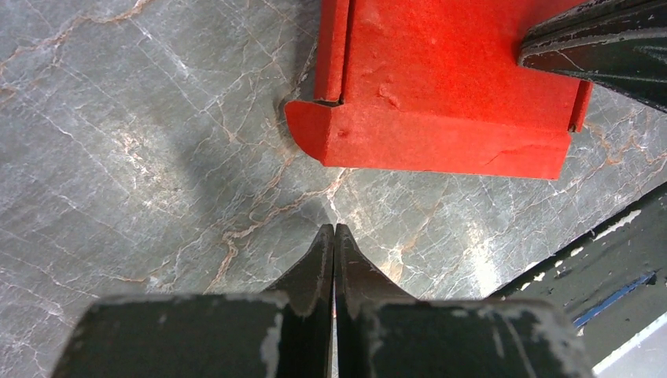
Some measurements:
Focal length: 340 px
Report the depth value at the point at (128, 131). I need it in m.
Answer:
0.122
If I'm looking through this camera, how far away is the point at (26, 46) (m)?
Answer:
0.107
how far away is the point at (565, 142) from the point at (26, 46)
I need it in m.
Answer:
0.216
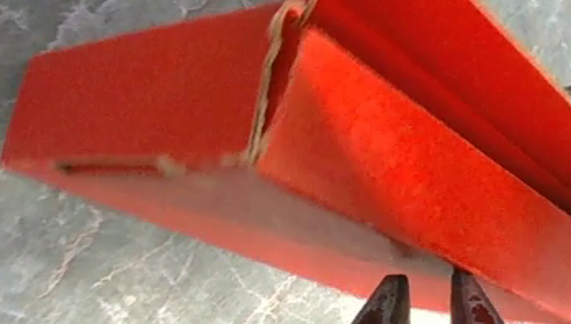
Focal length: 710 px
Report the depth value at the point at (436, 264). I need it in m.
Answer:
0.132
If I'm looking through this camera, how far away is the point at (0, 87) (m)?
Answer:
0.163
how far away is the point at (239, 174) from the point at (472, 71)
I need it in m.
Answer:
0.042
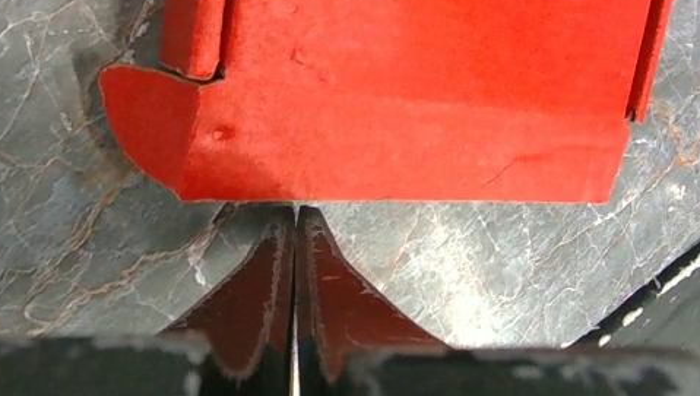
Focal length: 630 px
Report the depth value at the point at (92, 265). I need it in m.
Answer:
0.131
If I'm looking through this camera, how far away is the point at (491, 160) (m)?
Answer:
0.152
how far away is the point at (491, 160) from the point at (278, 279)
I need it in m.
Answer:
0.071
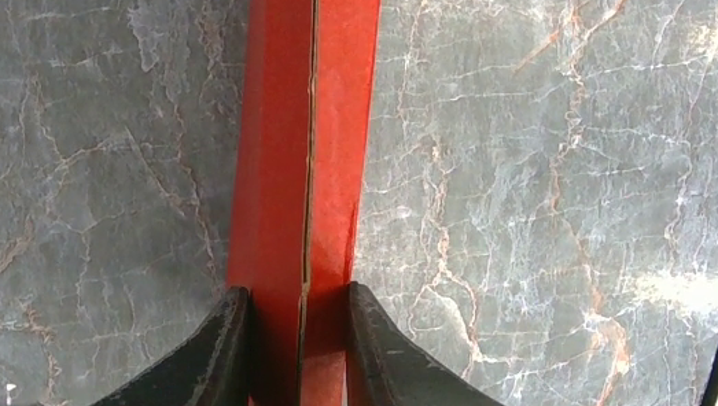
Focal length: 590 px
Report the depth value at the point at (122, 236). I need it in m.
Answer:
0.202
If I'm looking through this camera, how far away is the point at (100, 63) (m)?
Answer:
0.190
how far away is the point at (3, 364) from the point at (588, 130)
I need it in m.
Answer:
0.233
